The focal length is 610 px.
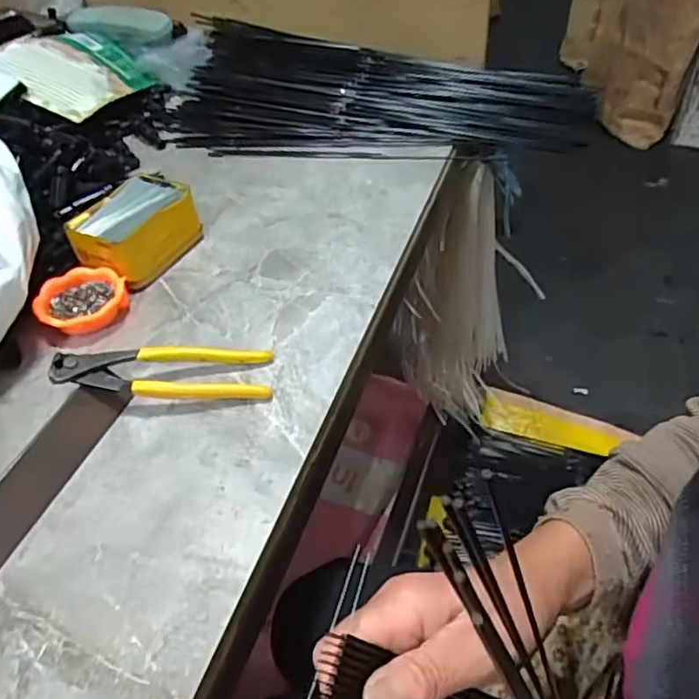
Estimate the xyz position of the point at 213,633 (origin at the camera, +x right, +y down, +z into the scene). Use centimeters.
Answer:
(-7.9, 16.5, 36.8)

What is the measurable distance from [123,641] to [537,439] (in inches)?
45.26

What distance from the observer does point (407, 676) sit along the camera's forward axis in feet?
0.886

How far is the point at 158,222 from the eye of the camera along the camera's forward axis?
23.24 inches

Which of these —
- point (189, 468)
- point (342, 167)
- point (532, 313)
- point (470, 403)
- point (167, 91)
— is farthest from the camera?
point (532, 313)

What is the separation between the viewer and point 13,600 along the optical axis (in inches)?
15.42

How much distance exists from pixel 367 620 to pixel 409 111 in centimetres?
68.8

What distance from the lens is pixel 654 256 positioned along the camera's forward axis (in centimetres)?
186.2

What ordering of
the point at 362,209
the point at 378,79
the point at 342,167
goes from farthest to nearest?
the point at 378,79 > the point at 342,167 > the point at 362,209

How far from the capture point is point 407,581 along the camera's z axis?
0.302m

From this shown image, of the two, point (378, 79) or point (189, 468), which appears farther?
point (378, 79)

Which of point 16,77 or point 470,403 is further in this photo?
point 470,403

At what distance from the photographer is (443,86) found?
829 millimetres

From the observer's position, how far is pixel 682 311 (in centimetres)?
164.2

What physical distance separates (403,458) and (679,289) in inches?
42.46

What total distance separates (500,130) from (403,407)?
789 mm

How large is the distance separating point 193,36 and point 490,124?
0.573 metres

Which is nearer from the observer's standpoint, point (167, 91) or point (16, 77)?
point (16, 77)

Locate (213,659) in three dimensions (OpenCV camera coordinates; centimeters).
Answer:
(-7.8, 17.7, 36.1)

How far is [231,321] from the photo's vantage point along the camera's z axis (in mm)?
565

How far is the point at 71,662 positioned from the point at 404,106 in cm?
72.0

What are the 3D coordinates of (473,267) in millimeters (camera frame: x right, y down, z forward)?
(224, -149, 1092)

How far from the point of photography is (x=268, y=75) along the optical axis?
2.827 feet
